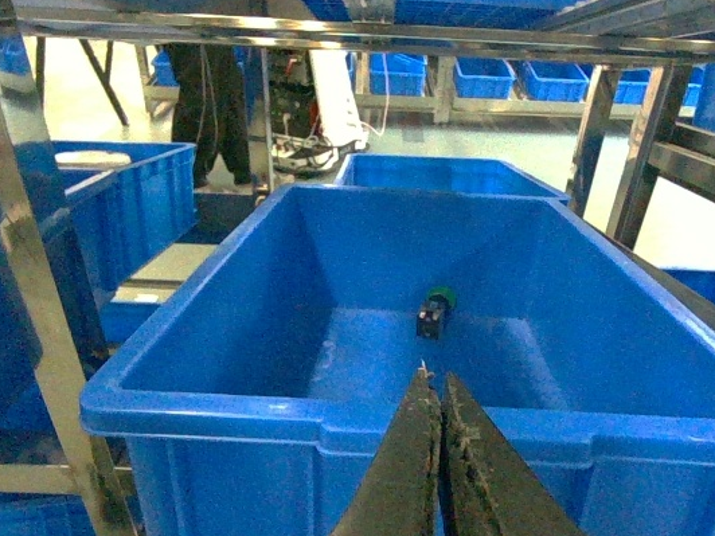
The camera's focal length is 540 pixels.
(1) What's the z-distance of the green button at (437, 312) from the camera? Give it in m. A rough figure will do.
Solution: approximately 0.66 m
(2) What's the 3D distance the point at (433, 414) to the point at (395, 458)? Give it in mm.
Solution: approximately 13 mm
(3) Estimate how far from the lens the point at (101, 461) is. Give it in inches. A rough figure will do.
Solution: approximately 18 in
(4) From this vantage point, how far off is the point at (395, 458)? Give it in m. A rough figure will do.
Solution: approximately 0.07 m
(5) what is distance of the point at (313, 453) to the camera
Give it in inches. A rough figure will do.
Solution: approximately 10 in
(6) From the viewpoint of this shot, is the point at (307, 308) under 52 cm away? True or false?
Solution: false
